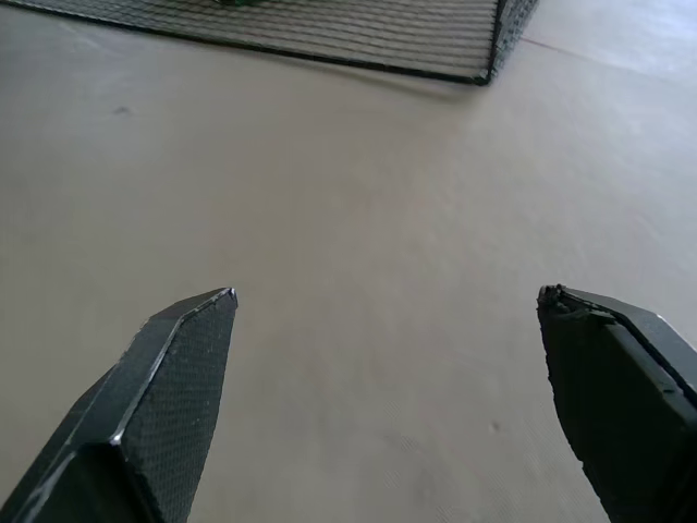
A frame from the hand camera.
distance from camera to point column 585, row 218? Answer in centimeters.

Around 16.7 cm

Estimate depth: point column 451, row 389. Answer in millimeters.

Around 123 mm

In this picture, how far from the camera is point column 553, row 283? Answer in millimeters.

Around 147 mm

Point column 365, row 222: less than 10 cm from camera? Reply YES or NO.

NO

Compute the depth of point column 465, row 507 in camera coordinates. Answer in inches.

Around 4.1 in

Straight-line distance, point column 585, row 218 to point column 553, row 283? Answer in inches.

Around 1.5 in

